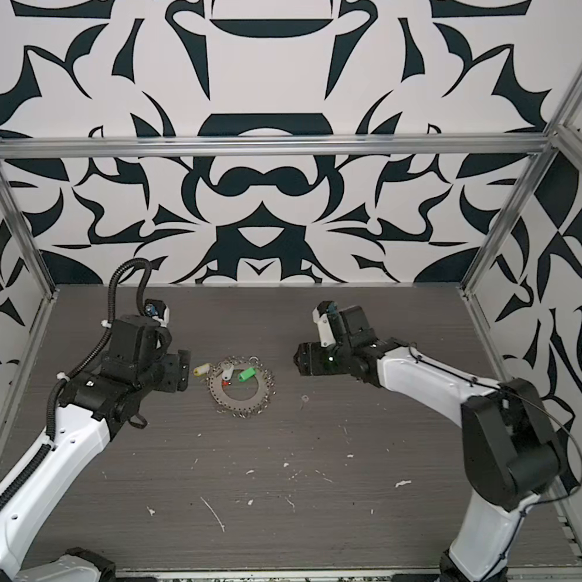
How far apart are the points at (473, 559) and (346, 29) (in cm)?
89.1
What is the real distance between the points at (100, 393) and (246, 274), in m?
0.761
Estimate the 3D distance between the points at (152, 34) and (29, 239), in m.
0.583
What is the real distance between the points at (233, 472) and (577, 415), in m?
0.700
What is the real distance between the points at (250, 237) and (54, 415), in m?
0.763
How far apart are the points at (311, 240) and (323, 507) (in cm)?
65.5
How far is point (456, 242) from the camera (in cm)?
116.9
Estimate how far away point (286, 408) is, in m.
0.985
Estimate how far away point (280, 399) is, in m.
1.003
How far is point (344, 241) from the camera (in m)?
1.170
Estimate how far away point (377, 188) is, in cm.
105.3
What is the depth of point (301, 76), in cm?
85.7
